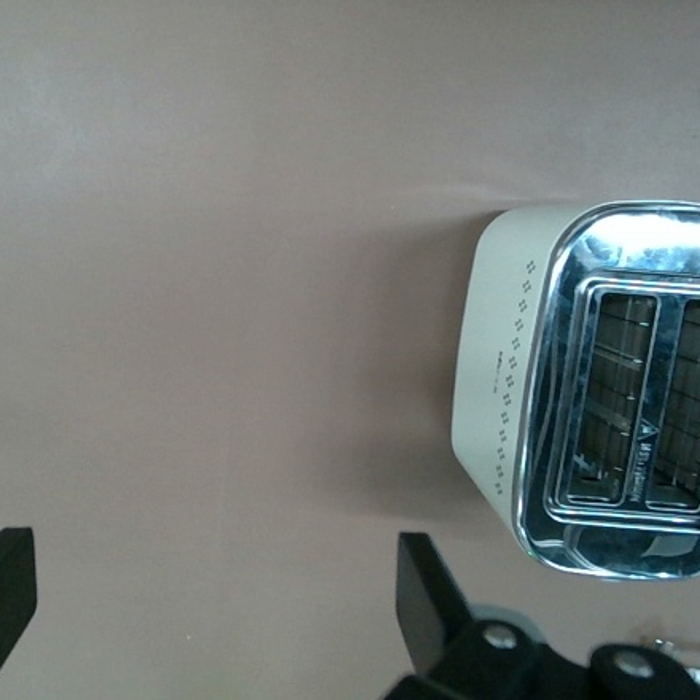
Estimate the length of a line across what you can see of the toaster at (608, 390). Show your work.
Real size ≈ 25.0 cm
Endpoints: (605, 576), (612, 202)
Size in the image = sqrt((612 - 605)^2 + (576 - 202)^2) = 374 px
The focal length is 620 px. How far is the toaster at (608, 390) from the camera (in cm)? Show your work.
Depth = focal length * real size / size in the image = 620 * 25.0 / 374 = 41.4 cm
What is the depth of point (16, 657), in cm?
63.1
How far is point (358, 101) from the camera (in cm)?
53.7
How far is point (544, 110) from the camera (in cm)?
53.4
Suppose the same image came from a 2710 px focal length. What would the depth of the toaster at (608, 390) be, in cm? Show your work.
Depth = focal length * real size / size in the image = 2710 * 25.0 / 374 = 181.1 cm
